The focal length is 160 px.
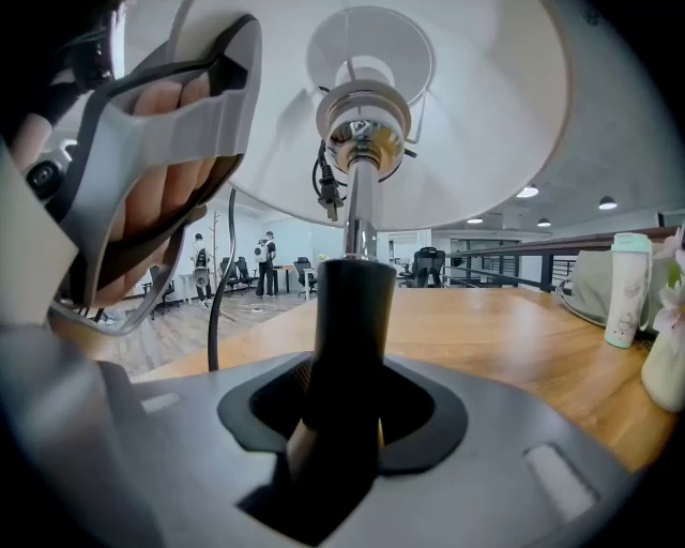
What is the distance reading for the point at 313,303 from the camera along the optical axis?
521 mm

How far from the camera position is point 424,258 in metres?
2.331

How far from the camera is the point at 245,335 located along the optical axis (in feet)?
0.956

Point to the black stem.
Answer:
(353,322)
